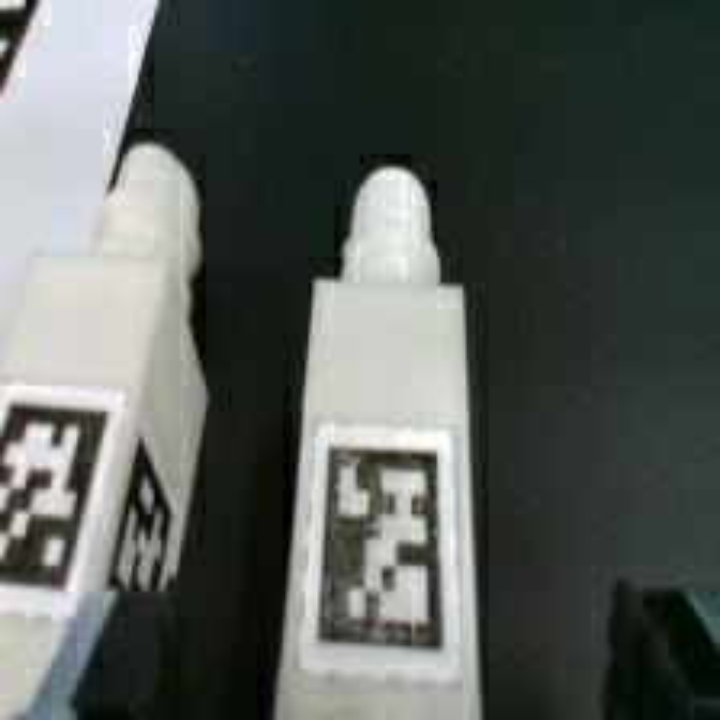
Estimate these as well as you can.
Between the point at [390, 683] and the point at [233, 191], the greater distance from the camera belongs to the point at [233, 191].
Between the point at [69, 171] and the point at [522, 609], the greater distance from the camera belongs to the point at [69, 171].
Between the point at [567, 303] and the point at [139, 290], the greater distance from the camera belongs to the point at [567, 303].
